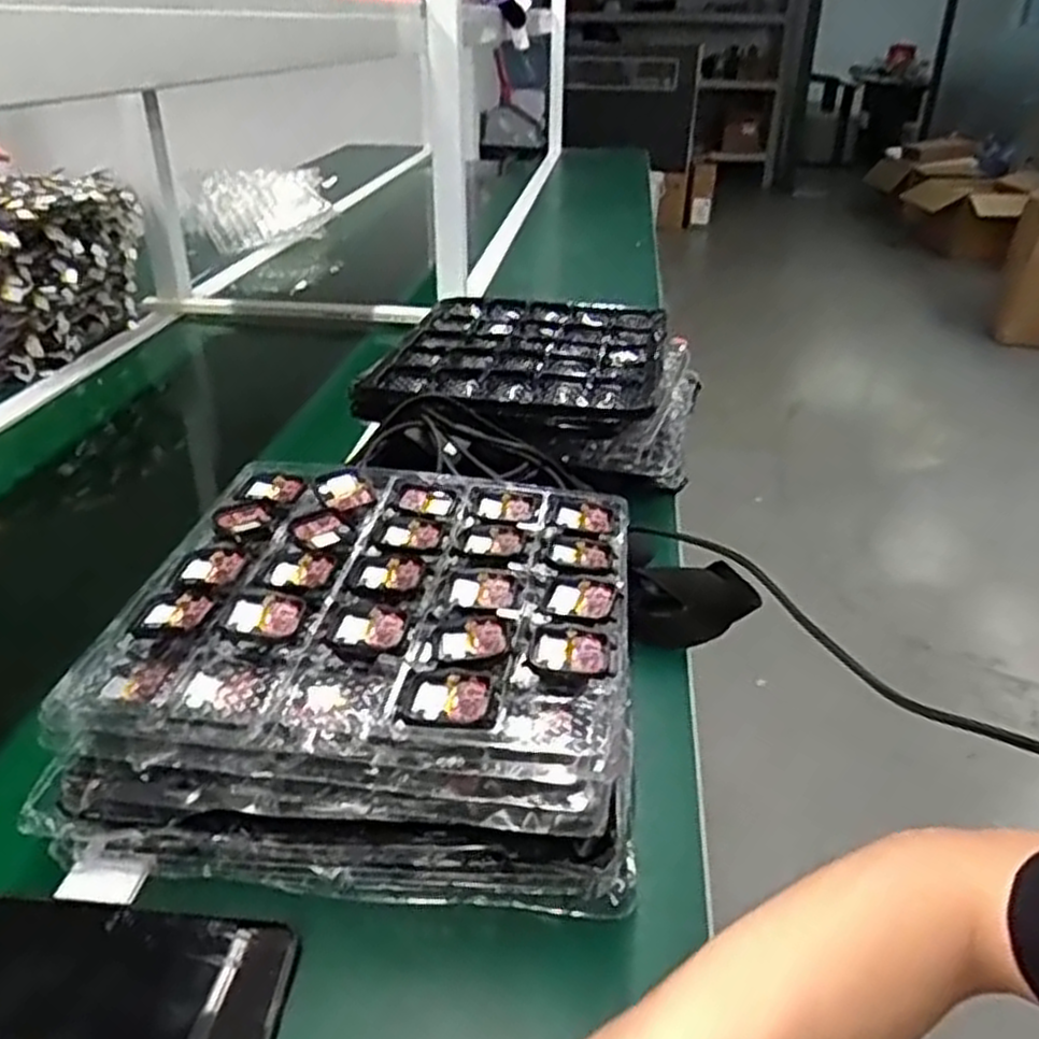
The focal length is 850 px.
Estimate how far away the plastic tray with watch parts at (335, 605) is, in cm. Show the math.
Endpoints: (48, 697), (610, 753)
Physical size ≈ 34.4 cm
Apparent size = sqrt((610 - 48)^2 + (753 - 697)^2) = 565 px
Depth = focal length * physical size / apparent size = 850 * 34.4 / 565 = 51.8 cm
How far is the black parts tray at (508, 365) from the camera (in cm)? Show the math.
Endpoints: (352, 385), (656, 398)
Physical size ≈ 31.1 cm
Apparent size = sqrt((656 - 352)^2 + (398 - 385)^2) = 304 px
Depth = focal length * physical size / apparent size = 850 * 31.1 / 304 = 87.0 cm
